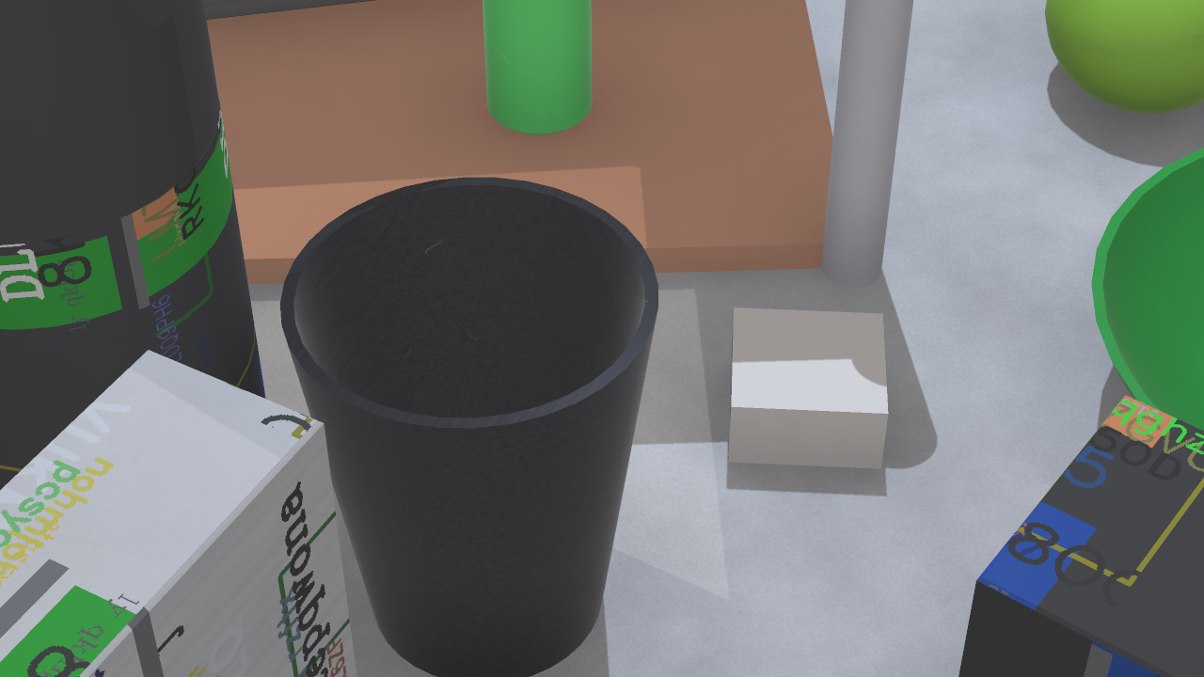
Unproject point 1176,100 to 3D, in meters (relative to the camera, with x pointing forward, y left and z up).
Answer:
(0.649, -0.179, 0.074)

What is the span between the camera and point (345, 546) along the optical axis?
537 millimetres

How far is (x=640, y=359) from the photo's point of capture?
44.7cm

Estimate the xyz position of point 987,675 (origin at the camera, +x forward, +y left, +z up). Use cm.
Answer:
(44.5, -8.2, -7.2)

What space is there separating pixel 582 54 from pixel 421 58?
6.9 cm

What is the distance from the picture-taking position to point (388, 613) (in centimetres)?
49.7

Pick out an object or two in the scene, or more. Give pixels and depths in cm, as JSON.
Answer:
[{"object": "block", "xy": [807, 388], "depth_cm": 55.0}]

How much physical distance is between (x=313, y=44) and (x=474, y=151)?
80mm

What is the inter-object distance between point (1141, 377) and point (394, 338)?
199 millimetres

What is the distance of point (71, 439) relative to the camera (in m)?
0.335

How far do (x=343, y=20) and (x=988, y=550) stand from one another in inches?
11.57

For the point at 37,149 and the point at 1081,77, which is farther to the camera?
the point at 1081,77

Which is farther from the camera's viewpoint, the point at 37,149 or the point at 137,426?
the point at 37,149

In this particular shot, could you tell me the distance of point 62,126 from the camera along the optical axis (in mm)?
380

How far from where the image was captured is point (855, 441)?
55.1cm

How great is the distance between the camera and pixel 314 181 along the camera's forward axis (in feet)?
2.076

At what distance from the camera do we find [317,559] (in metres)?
0.353
